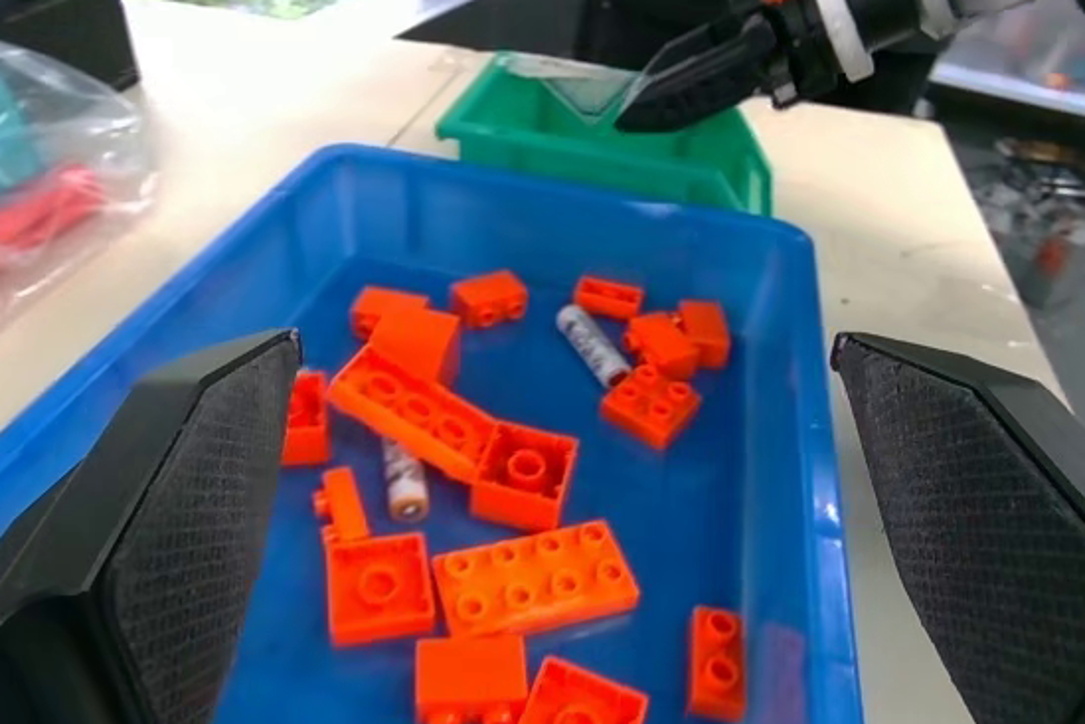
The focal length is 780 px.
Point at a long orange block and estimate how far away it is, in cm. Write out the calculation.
Pixel: (566, 576)
Opposite edges: (444, 603), (625, 563)
Apparent span = √((625 - 444)² + (603 - 563)²) = 185 px
True span ≈ 5.5 cm
Depth = focal length × true span / apparent span = 780 × 5.5 / 185 = 23.2 cm
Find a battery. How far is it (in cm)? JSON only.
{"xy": [591, 345], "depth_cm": 32.4}
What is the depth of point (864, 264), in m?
0.44
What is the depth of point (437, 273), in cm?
37.6
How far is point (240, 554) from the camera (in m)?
0.08
